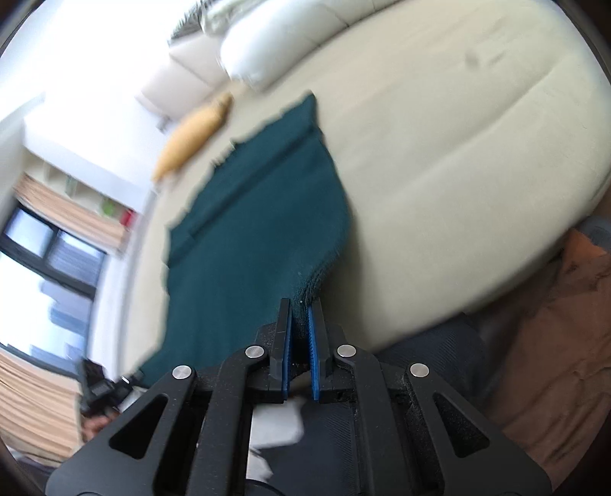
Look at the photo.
Q1. So how far away from us is point <257, 384> in this picture in cm?
A1. roughly 6.6 cm

Q2. how far between point <378, 247> and point <257, 384>
Answer in cm.
A2. roughly 16.4 cm

Q3. Which one is deeper in the image, point <463, 205> or point <378, 247>?
A3. point <378, 247>

Q4. How much further from the camera does point <379, 83> appear to be than point <430, 288> in cm?
A4. roughly 13.3 cm

